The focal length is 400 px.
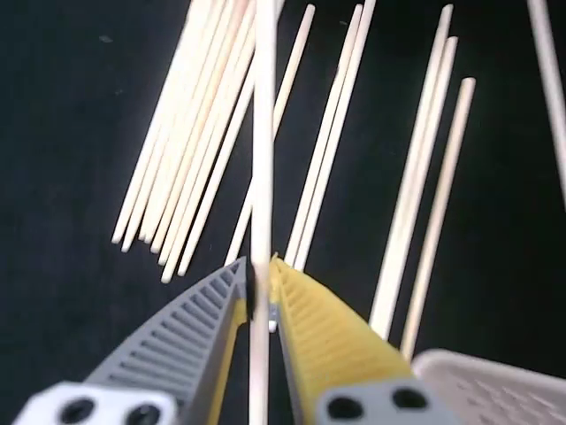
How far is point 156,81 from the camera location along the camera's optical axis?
0.230m

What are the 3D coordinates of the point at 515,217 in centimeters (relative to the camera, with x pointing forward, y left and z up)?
(23.9, -13.8, -0.3)

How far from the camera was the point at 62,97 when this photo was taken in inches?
9.11

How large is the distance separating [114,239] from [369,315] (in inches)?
6.38

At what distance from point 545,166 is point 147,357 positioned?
0.242m

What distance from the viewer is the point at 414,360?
0.821ft

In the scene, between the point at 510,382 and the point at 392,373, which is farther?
the point at 510,382

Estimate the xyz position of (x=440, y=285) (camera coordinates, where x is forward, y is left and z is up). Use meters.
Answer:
(0.244, -0.097, -0.045)

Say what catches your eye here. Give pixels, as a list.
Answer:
- single chopstick (263, 133)

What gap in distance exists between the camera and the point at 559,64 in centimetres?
22.8

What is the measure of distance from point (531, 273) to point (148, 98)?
0.250m

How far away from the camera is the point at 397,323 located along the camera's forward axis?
0.812 feet

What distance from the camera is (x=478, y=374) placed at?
0.235 m

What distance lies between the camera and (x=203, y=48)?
0.227 m

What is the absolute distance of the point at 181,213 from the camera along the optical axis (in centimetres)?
23.9

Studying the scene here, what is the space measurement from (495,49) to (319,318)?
20.3 cm

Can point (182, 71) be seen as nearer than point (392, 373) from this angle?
No
